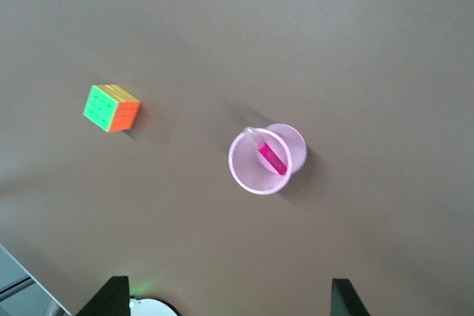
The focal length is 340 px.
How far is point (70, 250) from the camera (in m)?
0.788
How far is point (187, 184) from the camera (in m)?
0.627
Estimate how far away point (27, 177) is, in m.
0.786
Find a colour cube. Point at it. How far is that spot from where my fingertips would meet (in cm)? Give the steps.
Where the fingertips would meet: at (230, 298), depth ≈ 16.4 cm
Colour cube: at (111, 106), depth ≈ 57.6 cm
Forward = object depth - fingertip depth = 57.6 - 16.4 = 41.2 cm
Right of the fingertips ≈ -22.7 cm
Down from the fingertips ≈ -16.6 cm
Total distance = √(forward² + right² + down²) = √(41.2² + (-22.7)² + (-16.6)²) = 49.9 cm
